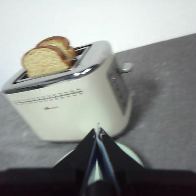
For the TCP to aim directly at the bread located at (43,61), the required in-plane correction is 10.4 centimeters to the left and 0.8 centimeters up.
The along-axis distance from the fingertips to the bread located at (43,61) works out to 24.3 centimeters.
